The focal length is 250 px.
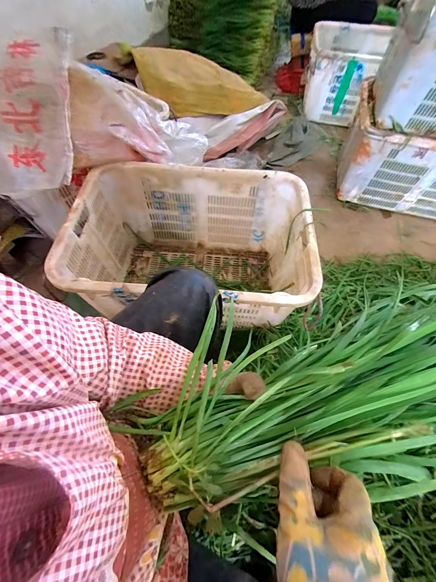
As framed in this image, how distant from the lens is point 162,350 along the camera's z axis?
0.367 m

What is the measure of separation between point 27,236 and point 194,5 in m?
1.918

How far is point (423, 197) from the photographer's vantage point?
1.042 m

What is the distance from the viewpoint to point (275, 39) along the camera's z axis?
167.6 centimetres

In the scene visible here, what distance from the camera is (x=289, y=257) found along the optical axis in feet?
2.607

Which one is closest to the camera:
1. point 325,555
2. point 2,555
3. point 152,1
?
point 2,555

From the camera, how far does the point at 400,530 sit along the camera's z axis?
521 millimetres

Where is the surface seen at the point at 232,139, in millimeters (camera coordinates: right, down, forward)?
(67, -715, 1176)

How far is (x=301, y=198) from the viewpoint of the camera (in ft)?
2.474

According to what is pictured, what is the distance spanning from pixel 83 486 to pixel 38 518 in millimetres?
33

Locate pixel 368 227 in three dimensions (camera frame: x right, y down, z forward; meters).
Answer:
(0.674, -0.282, 1.109)

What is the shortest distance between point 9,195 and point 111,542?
0.800 meters

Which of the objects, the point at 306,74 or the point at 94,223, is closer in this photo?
the point at 94,223

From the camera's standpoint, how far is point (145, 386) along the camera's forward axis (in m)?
0.336

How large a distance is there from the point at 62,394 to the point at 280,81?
6.897 ft

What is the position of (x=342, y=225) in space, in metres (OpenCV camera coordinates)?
(0.552, -0.291, 1.102)

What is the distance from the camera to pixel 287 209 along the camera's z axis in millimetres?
844

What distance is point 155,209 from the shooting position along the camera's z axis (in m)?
0.908

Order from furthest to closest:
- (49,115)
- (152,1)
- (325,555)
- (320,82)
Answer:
(152,1) → (320,82) → (49,115) → (325,555)

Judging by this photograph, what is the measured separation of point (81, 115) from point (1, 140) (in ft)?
0.712

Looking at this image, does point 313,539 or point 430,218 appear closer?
point 313,539

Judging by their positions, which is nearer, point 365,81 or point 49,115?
point 49,115

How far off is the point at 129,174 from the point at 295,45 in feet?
5.453
